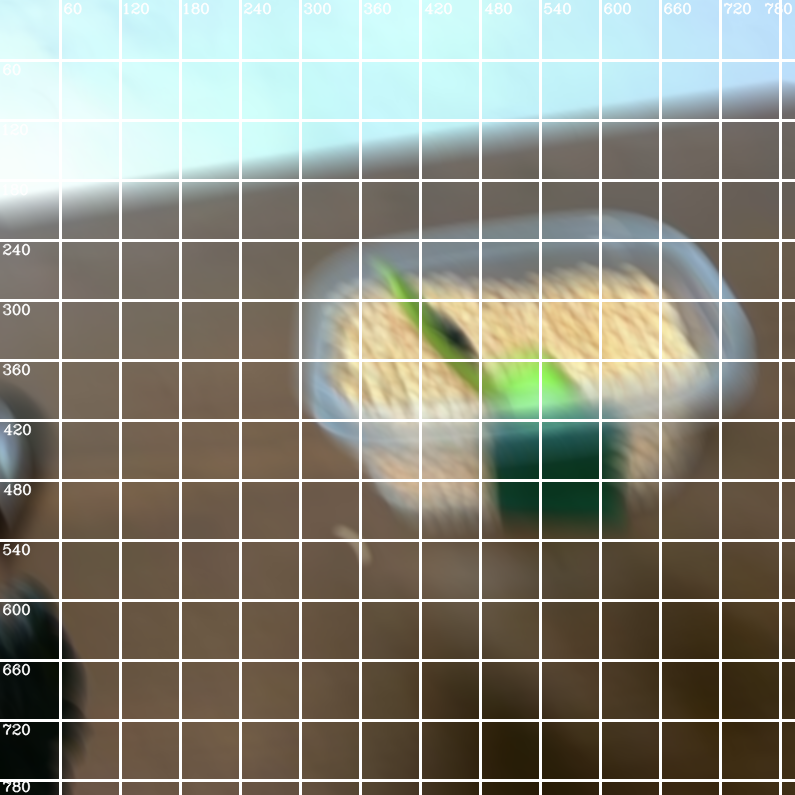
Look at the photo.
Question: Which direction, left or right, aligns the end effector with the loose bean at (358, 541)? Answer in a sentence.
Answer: I'd say left.

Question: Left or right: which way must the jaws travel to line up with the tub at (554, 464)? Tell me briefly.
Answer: My answer: right.

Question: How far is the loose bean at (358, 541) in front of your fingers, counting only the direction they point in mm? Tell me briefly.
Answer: Around 174 mm forward.

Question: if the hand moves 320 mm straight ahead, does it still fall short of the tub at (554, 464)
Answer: no

